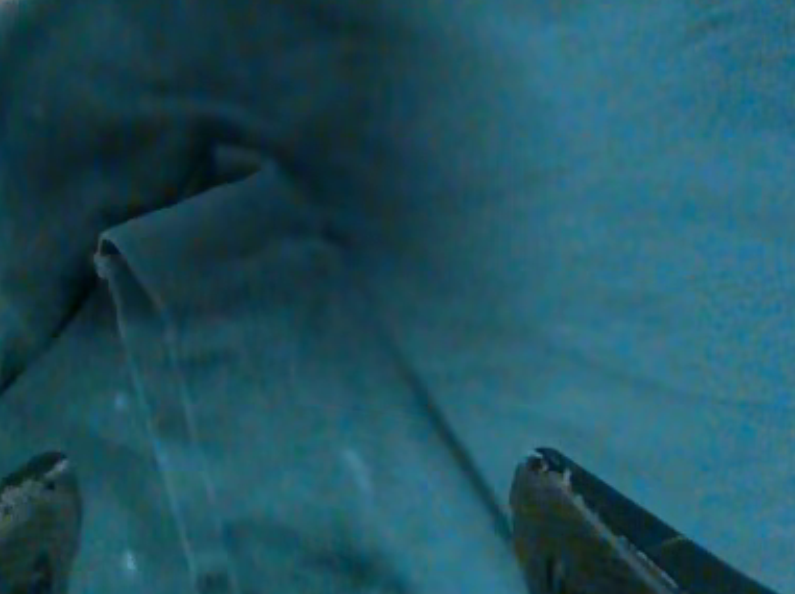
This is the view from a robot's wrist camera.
distance from fingertips to the cloth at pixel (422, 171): 9.0 cm.
